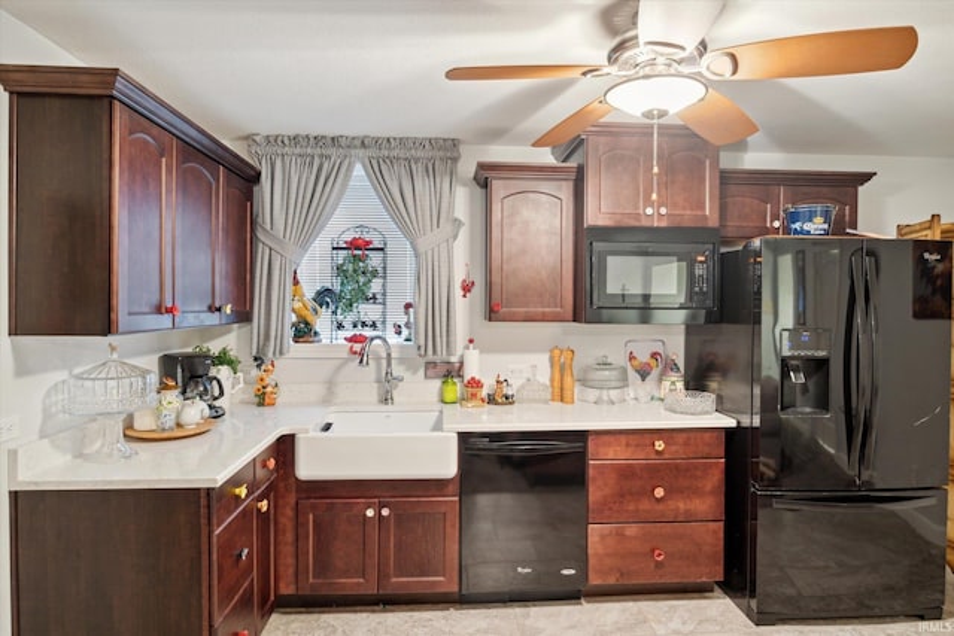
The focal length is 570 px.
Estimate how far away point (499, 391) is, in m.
3.158
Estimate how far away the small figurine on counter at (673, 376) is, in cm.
322.6
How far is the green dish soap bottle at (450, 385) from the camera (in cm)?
321.5
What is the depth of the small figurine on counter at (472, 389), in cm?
311.7
